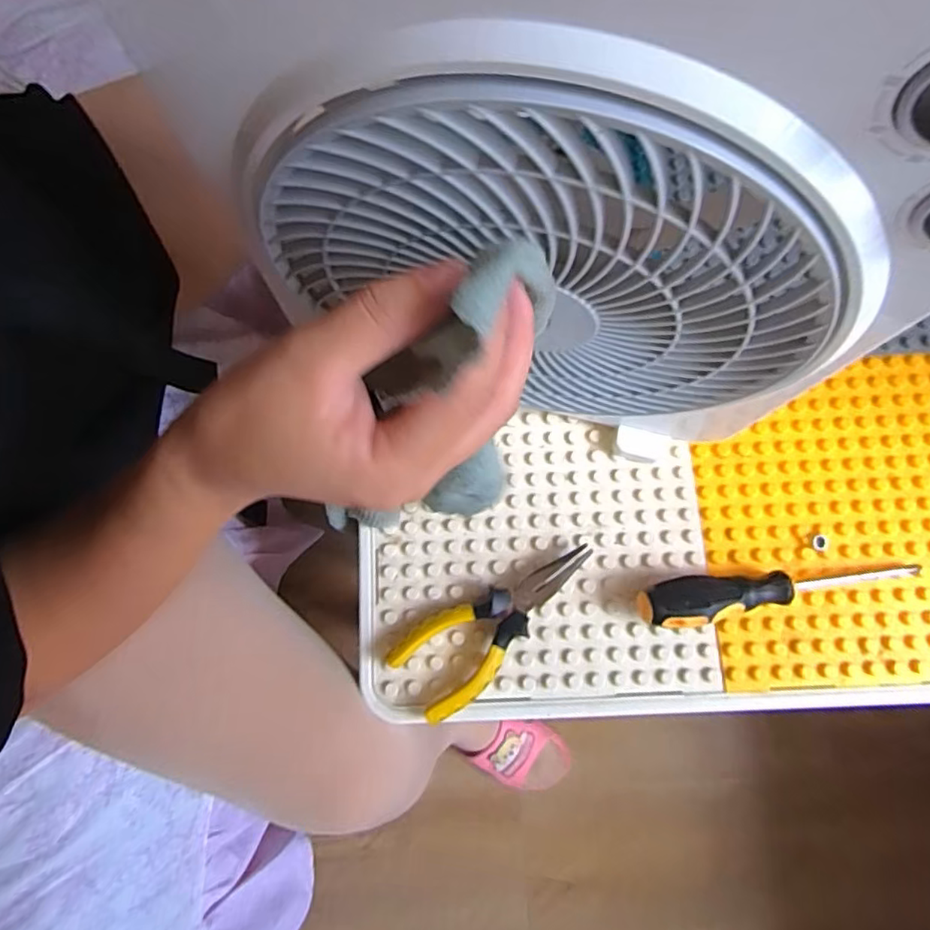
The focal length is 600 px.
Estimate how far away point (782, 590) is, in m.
0.399
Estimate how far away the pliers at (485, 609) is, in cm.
42.2
